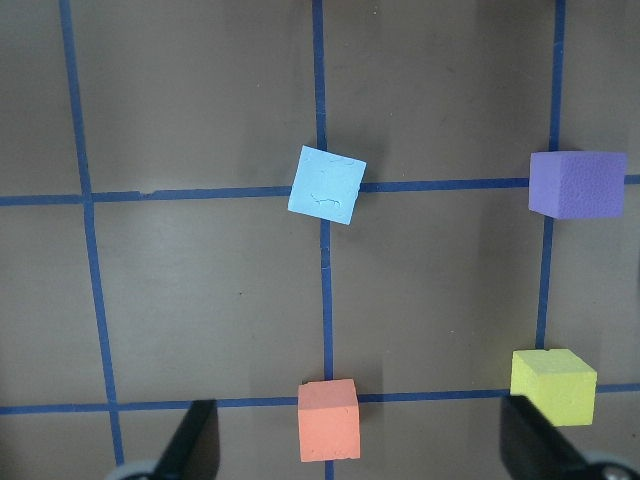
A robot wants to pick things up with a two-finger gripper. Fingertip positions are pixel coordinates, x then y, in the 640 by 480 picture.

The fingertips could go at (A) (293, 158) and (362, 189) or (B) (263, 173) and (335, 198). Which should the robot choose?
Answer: A

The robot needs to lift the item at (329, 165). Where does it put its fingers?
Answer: [[285, 173], [365, 194]]

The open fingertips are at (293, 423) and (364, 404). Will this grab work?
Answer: Yes

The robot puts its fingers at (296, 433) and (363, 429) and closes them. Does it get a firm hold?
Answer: Yes

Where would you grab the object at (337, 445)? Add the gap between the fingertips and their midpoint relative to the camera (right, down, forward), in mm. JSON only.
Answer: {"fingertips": [[290, 420], [366, 414]], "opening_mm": 82, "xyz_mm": [7, 189, 496]}

